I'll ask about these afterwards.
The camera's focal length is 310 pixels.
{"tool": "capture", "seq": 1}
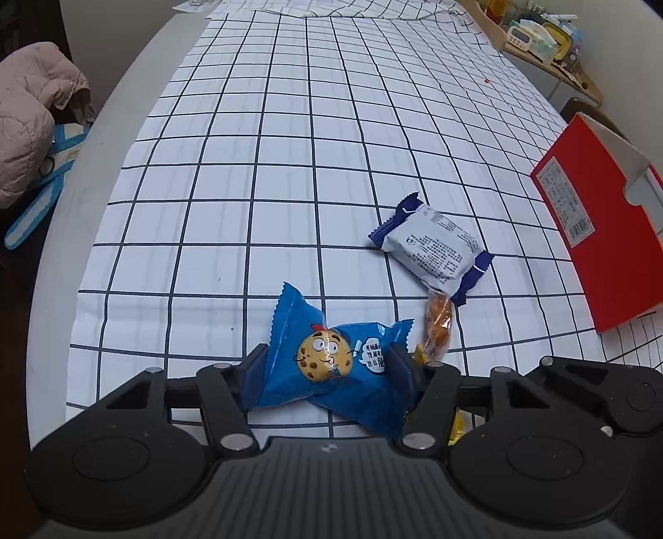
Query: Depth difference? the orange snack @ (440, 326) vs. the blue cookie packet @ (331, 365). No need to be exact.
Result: about 55 millimetres
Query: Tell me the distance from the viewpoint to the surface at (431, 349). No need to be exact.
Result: about 184 millimetres
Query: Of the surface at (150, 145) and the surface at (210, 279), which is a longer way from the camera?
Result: the surface at (150, 145)
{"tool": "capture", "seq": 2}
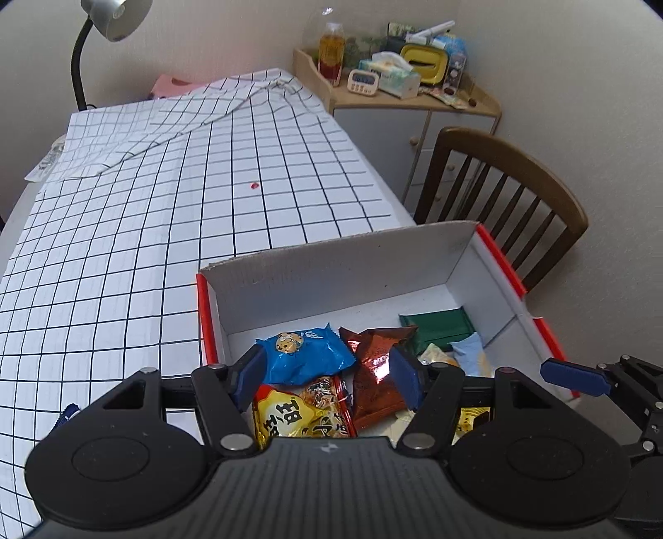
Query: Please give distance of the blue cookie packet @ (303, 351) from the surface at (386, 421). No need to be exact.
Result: about 97 millimetres
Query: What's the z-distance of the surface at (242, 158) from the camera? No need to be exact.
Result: about 520 millimetres
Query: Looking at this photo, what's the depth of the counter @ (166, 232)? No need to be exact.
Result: about 397 millimetres
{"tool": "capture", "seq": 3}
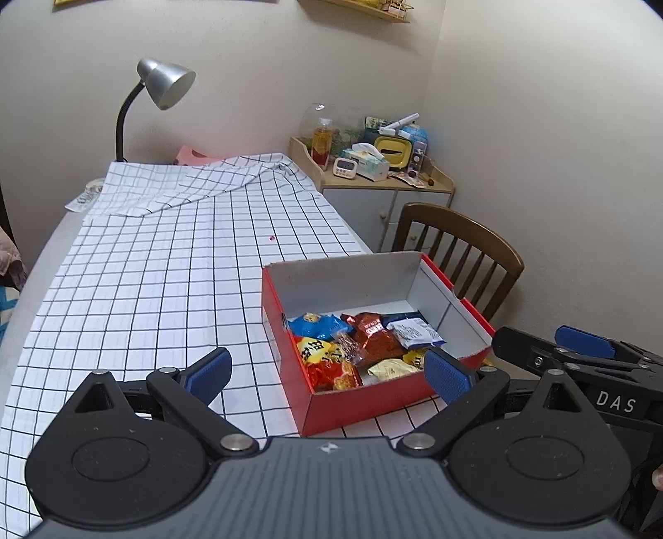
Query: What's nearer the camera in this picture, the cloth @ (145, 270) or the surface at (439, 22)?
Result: the cloth @ (145, 270)
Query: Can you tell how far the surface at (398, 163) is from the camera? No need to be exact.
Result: about 1187 millimetres
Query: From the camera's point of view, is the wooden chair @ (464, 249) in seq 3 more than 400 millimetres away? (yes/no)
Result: yes
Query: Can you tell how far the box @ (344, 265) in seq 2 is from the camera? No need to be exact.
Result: about 288 millimetres
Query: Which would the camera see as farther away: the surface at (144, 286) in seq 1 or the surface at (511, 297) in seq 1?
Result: the surface at (511, 297) in seq 1
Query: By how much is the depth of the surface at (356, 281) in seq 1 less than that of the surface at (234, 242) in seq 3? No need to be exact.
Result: 447 millimetres
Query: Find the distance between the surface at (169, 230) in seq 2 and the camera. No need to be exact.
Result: about 400 millimetres
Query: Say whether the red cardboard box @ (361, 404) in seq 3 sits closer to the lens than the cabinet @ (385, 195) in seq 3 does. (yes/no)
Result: yes
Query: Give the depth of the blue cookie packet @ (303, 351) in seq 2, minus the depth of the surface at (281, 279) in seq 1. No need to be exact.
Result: 73 millimetres
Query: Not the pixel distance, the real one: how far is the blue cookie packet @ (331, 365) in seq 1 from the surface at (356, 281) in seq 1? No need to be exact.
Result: about 82 millimetres
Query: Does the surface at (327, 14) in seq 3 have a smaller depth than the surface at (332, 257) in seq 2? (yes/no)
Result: no
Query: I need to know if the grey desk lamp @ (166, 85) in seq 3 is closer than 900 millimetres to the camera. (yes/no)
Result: yes
